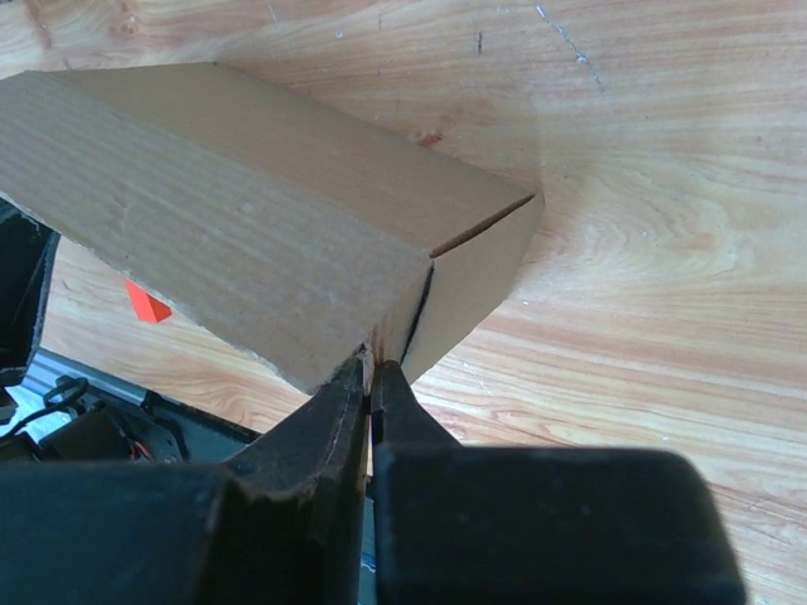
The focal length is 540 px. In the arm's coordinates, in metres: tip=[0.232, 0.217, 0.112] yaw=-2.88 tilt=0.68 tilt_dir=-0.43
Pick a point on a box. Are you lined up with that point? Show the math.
Box: pixel (323, 238)
Spot straight below the gripper: (408, 334)
Gap right in the image ≈ -0.018 m
Gap up in the image ≈ 0.032 m
Image right, in the arm's axes = (cos(yaw), sin(yaw)) = (cos(-2.88), sin(-2.88)) = (-0.966, -0.259)
Image up, in the arm's axes = (-sin(yaw), cos(yaw)) = (0.259, -0.966)
Move = gap right × image right + gap up × image up = -0.018 × (-0.966, -0.259) + 0.032 × (0.259, -0.966) = (0.026, -0.026) m
New position = tip + move = (0.232, 0.217) + (0.026, -0.026) = (0.258, 0.191) m
Distance to move = √(0.026² + (-0.026)²) = 0.037 m
Lined up (within 0.02 m)? 0.037 ≥ 0.02, so no
